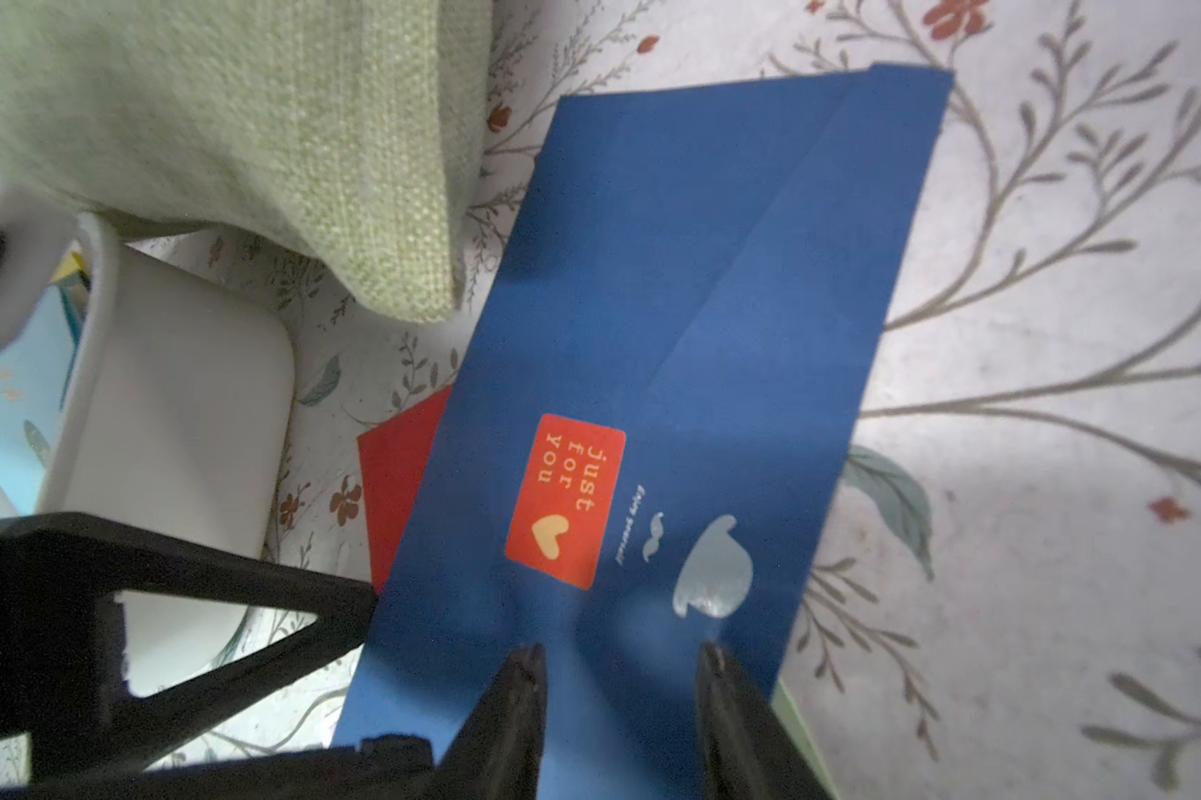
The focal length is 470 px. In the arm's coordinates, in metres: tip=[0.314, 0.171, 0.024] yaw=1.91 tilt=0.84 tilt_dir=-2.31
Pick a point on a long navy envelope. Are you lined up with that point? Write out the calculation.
Long navy envelope: at (679, 291)
Spot straight below the gripper: (650, 664)
Offset right in the image ≈ 0.010 m
Offset up in the image ≈ 0.085 m
Image right, in the arm's axes = (cos(yaw), sin(yaw)) = (cos(1.91), sin(1.91)) = (-0.333, 0.943)
Image up, in the arm's axes = (-sin(yaw), cos(yaw)) = (-0.943, -0.333)
Move = offset right × image right + offset up × image up = 0.010 × (-0.333, 0.943) + 0.085 × (-0.943, -0.333) = (-0.083, -0.019) m
Target = tip + move = (0.314, 0.171) + (-0.083, -0.019) = (0.231, 0.152) m
Distance to move = √((-0.083)² + (-0.019)²) = 0.085 m
Lined up (within 0.02 m)? 0.085 ≥ 0.02, so no
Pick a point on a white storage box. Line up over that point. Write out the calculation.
White storage box: at (187, 406)
Spot straight below the gripper: (650, 664)
Offset right in the image ≈ -0.148 m
Offset up in the image ≈ 0.065 m
Image right, in the arm's axes = (cos(yaw), sin(yaw)) = (cos(1.91), sin(1.91)) = (-0.333, 0.943)
Image up, in the arm's axes = (-sin(yaw), cos(yaw)) = (-0.943, -0.333)
Move = offset right × image right + offset up × image up = -0.148 × (-0.333, 0.943) + 0.065 × (-0.943, -0.333) = (-0.012, -0.161) m
Target = tip + move = (0.314, 0.171) + (-0.012, -0.161) = (0.302, 0.010) m
Distance to move = √((-0.012)² + (-0.161)²) = 0.161 m
Lined up to begin with (within 0.02 m)? 0.161 ≥ 0.02, so no
